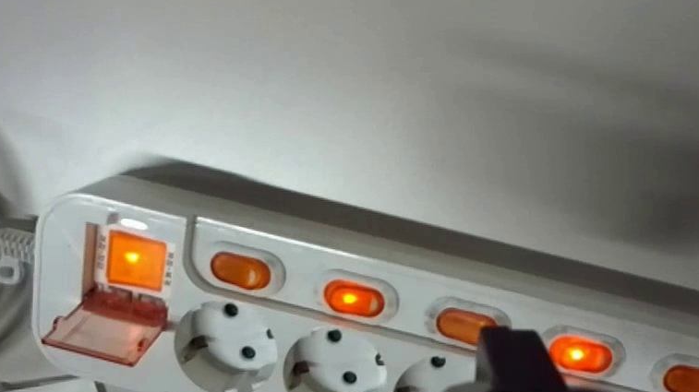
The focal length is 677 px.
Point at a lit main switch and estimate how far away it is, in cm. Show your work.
Location: (135, 260)
Edges: (106, 256), (165, 267)
Size in the image = sqrt((165 - 106)^2 + (267 - 256)^2) = 60 px
Actual size: about 2.2 cm
Distance = focal length * actual size / size in the image = 677 * 2.2 / 60 = 24.8 cm
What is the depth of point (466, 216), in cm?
26.8
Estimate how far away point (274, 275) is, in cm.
24.7
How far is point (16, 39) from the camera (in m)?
0.260
